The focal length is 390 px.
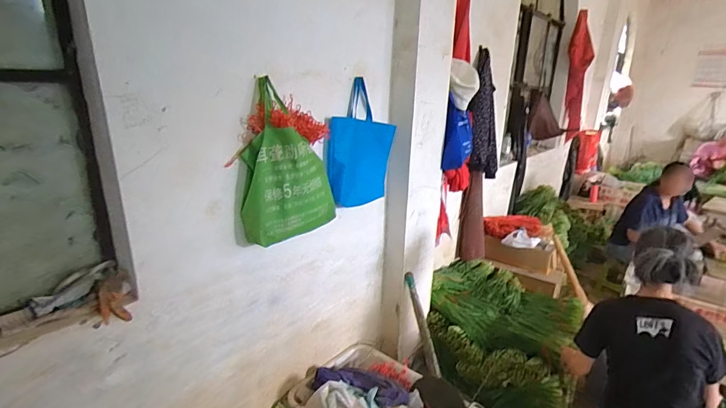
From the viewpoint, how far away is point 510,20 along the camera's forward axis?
209.8 cm

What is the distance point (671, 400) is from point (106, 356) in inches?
63.96

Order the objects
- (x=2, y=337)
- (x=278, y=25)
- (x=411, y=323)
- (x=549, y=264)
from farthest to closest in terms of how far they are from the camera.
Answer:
(x=549, y=264) > (x=411, y=323) > (x=278, y=25) > (x=2, y=337)

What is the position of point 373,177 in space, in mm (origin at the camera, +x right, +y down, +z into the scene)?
(37, -99, 1431)

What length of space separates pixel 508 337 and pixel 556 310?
0.340 metres

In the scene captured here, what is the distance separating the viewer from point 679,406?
1.215 meters

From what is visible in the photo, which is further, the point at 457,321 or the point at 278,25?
the point at 457,321

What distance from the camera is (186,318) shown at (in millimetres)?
1016

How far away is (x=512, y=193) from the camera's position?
2719 mm

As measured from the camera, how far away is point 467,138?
171.9cm

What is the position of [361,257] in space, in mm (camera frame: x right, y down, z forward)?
(-8, 215, 1558)

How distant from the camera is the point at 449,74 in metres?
1.601

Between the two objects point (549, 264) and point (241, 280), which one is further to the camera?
point (549, 264)

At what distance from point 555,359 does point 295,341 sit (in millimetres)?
1121

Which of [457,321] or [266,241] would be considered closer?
[266,241]

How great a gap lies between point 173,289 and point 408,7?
1.165 metres

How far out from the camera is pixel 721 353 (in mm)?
1203

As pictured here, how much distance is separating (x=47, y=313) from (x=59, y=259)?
4.44 inches

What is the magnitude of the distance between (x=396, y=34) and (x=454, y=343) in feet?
4.547

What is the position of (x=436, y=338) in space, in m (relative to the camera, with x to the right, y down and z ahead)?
(0.361, 0.657, 1.888)

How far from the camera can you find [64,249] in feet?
2.729

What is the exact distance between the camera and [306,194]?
1094mm

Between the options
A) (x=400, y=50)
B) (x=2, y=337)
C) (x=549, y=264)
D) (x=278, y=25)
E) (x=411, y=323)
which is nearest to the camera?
(x=2, y=337)
